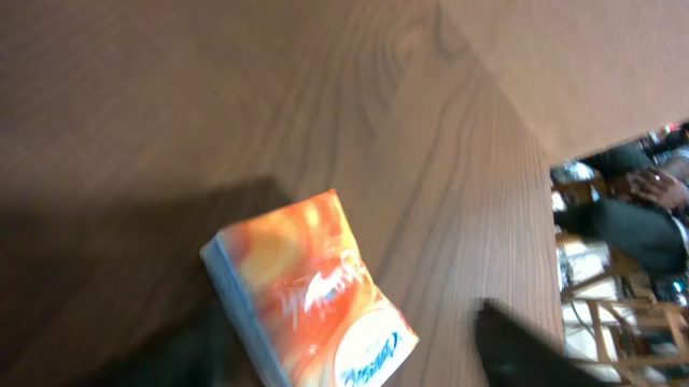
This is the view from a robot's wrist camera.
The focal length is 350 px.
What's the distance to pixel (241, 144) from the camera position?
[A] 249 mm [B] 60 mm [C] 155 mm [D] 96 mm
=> C
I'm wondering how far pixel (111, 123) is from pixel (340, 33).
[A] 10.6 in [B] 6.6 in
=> B
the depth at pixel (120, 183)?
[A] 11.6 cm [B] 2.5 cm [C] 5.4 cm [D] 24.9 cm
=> A
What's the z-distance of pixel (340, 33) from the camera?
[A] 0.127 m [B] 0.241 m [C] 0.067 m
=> B
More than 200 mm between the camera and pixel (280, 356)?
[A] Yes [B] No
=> B
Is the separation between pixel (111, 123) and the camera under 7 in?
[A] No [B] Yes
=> B
